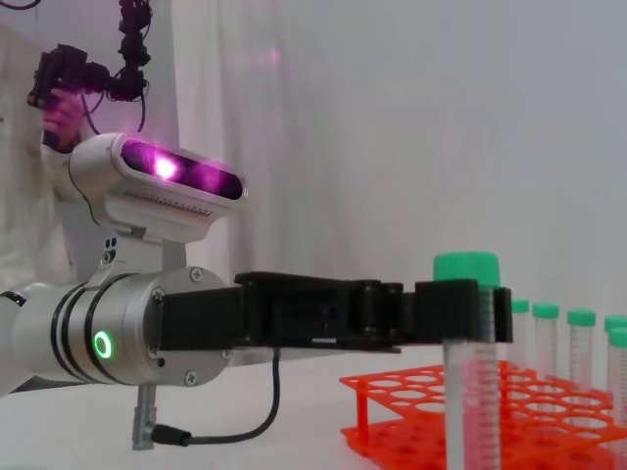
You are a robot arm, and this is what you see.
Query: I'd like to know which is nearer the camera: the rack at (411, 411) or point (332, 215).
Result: The rack at (411, 411).
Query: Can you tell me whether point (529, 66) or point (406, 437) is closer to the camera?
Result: Point (406, 437).
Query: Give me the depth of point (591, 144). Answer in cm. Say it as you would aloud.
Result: Fifty-eight centimetres.
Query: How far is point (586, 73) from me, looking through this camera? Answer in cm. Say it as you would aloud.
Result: Fifty-nine centimetres.
